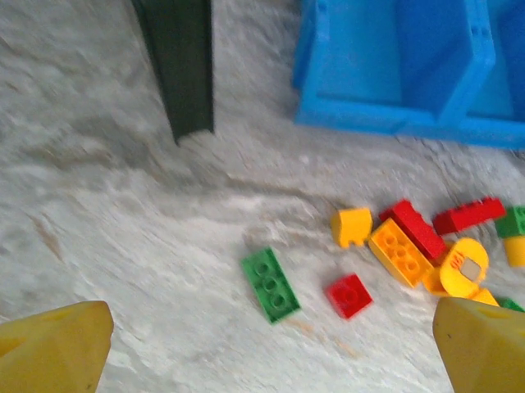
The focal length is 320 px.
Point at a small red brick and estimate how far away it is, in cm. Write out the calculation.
Location: (349, 295)
Opposite edges: (337, 279), (358, 311)
Apparent size = √((358 − 337)² + (311 − 279)²) = 38 px
Actual size ≈ 3.5 cm
Distance = focal length × actual size ÷ apparent size = 320 × 3.5 ÷ 38 = 29.5 cm
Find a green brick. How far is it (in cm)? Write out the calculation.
Location: (271, 284)
Opposite edges: (254, 253), (285, 316)
Apparent size = √((285 − 254)² + (316 − 253)²) = 70 px
Actual size ≈ 6.3 cm
Distance = focal length × actual size ÷ apparent size = 320 × 6.3 ÷ 70 = 28.8 cm
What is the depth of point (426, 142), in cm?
38.2
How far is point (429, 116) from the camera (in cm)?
32.6
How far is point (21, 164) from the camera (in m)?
0.311
